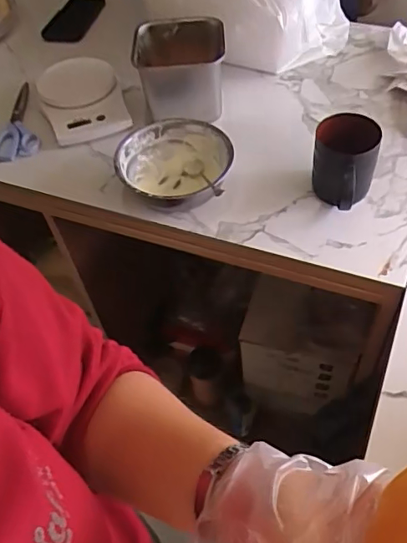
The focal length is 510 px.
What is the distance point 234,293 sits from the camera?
1.232 metres

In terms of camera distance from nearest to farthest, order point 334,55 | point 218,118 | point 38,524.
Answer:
1. point 38,524
2. point 218,118
3. point 334,55

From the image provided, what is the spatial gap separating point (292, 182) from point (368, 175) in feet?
0.416

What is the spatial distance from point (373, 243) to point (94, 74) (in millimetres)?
556

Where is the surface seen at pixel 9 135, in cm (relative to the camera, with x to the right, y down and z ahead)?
(-30.7, -21.5, 83.9)

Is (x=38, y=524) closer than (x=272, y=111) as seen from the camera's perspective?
Yes

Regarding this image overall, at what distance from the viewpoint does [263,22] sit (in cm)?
82.9

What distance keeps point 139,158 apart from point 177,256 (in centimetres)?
51.8

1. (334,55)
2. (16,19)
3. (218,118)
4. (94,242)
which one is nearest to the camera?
(218,118)

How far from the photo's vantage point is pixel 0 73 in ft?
3.200

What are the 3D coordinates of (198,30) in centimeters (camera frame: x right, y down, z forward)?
(-0.6, -37.2, 80.8)

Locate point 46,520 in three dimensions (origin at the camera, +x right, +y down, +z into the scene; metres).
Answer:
(-0.069, 0.110, 0.223)

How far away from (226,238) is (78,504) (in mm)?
447

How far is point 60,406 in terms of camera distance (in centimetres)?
30.9

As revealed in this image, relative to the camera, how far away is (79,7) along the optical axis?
1069 millimetres

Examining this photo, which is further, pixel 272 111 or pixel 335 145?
pixel 272 111

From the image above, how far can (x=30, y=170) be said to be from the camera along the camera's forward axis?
2.606 feet

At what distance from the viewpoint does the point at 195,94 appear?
0.776 m

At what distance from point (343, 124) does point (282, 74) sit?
0.277 m

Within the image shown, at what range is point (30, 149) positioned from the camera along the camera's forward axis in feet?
2.661

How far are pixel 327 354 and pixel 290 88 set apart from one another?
0.507 meters

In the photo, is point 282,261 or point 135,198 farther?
point 135,198

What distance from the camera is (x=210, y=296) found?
1253 mm
